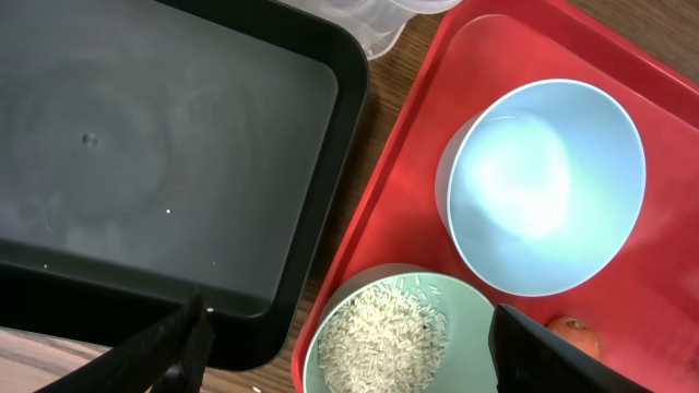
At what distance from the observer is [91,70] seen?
19.2 centimetres

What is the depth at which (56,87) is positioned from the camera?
19.1 cm

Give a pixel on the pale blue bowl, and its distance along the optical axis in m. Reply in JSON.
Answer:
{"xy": [547, 187], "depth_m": 0.242}

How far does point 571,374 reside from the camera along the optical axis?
61 millimetres

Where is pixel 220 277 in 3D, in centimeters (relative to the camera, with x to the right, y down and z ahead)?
(-8.2, 5.0, 22.2)

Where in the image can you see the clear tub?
[371,26]

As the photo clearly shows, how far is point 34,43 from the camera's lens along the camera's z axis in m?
0.186

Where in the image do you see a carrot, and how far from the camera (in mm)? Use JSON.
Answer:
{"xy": [575, 334], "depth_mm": 243}

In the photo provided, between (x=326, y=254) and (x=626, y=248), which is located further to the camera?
(x=626, y=248)

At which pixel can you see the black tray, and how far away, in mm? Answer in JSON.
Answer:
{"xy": [164, 142], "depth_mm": 204}

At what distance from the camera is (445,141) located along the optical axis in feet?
0.748

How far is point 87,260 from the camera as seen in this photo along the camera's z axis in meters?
0.209

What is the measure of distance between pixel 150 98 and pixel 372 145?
5.19 inches

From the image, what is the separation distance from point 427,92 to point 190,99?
141 millimetres

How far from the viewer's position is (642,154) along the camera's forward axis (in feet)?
0.641

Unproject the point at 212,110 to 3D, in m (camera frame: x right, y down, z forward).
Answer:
(-0.080, -0.050, 0.205)

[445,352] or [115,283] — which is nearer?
[115,283]

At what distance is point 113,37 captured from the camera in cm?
19.1

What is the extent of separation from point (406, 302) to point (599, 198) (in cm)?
13.9

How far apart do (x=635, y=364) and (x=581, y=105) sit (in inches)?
9.00
